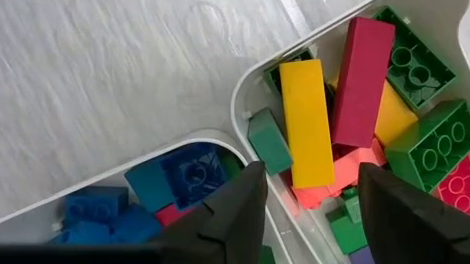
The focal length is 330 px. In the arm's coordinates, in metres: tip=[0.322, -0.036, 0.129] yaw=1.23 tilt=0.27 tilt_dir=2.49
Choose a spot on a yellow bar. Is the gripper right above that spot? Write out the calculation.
Yellow bar: at (305, 122)
Going straight down, the gripper lands at: (289, 138)
Error right in the image: about 0.010 m
Error up in the image: about 0.009 m
Image right, in the arm's axes = (cos(yaw), sin(yaw)) = (cos(1.23), sin(1.23)) = (0.334, 0.942)
Image up, in the arm's axes = (-sin(yaw), cos(yaw)) = (-0.942, 0.334)
Move = error right * image right + error up * image up = 0.010 * (0.334, 0.942) + 0.009 * (-0.942, 0.334) = (-0.005, 0.012) m
Goal = tip + move = (0.322, -0.036) + (-0.005, 0.012) = (0.317, -0.024) m
Length of the move = sqrt((-0.005)^2 + 0.012^2) = 0.013 m
Lined up (within 0.02 m)? 0.013 < 0.02, so yes
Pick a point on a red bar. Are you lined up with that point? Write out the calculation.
Red bar: at (361, 79)
Going straight down, the gripper lands at: (289, 138)
Error right in the image: about 0.043 m
Error up in the image: about 0.034 m
Image right, in the arm's axes = (cos(yaw), sin(yaw)) = (cos(1.23), sin(1.23)) = (0.334, 0.942)
Image up, in the arm's axes = (-sin(yaw), cos(yaw)) = (-0.942, 0.334)
Move = error right * image right + error up * image up = 0.043 * (0.334, 0.942) + 0.034 * (-0.942, 0.334) = (-0.018, 0.052) m
Goal = tip + move = (0.322, -0.036) + (-0.018, 0.052) = (0.304, 0.016) m
Length of the move = sqrt((-0.018)^2 + 0.052^2) = 0.055 m
Lined up (within 0.02 m)? 0.055 >= 0.02, so no
